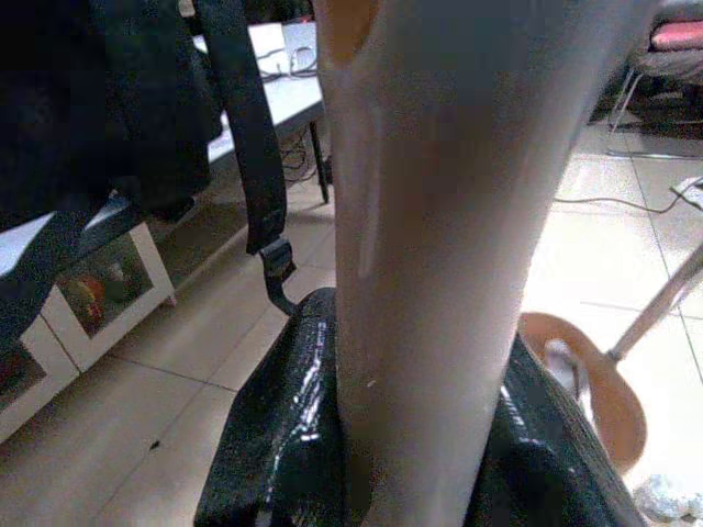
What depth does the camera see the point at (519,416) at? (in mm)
Around 56 mm.

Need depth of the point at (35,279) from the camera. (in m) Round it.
It's about 0.33 m away.

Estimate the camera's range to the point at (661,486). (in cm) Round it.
The point at (661,486) sits about 72 cm away.

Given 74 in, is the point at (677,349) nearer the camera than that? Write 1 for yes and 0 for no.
1

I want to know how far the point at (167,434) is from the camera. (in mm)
Looks like 987 mm.

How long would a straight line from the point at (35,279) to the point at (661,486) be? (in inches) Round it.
roughly 36 in

